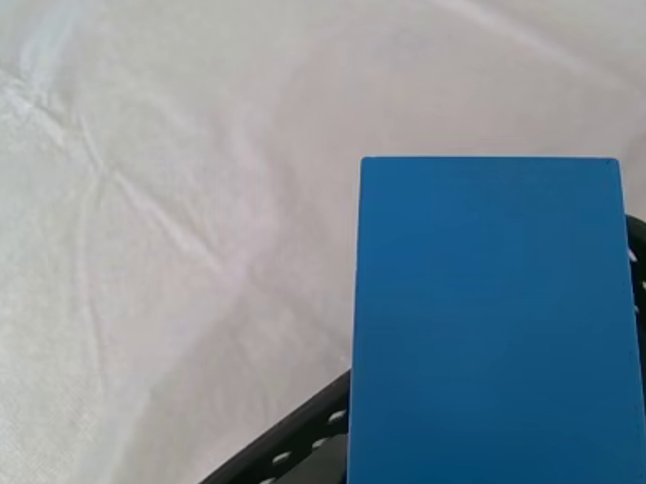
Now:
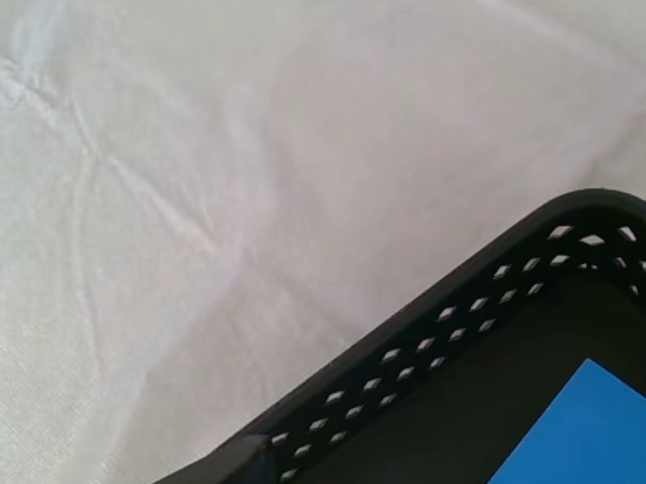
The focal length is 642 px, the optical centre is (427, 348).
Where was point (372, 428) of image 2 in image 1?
hidden
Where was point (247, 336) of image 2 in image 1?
[250, 353]
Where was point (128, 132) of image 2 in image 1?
[134, 150]
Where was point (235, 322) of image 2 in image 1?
[238, 339]
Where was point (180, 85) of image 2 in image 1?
[186, 103]
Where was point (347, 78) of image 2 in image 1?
[351, 98]
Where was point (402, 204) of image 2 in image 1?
hidden
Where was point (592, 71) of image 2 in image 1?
[593, 92]
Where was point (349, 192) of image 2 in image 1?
[352, 210]
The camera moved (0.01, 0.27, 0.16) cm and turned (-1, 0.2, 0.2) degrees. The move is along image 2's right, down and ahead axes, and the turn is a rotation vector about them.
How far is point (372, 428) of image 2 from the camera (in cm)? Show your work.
In image 1: hidden, so can't triangulate
Estimated depth ≈ 26.7 cm
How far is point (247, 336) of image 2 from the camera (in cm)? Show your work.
In image 1: (250, 353)
Lens distortion: small
Corrected for the turn = (250, 353) rotated by (1, -0.2, -0.2) degrees = (248, 342)
Parallax in y = 342 - 336 = 6 px, too small to triangulate
Estimated depth ≈ 29.1 cm
